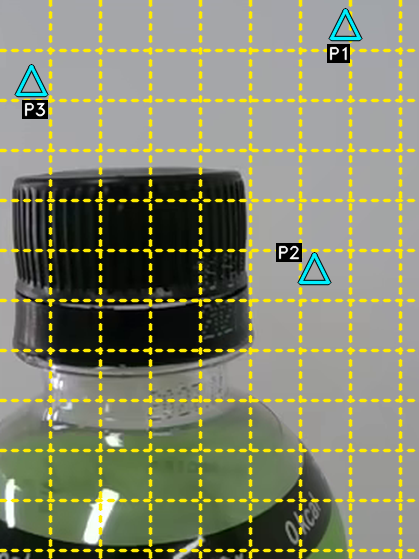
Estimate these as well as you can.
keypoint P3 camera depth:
358 millimetres
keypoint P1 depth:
281 millimetres
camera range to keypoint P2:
301 millimetres
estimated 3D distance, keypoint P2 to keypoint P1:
105 millimetres
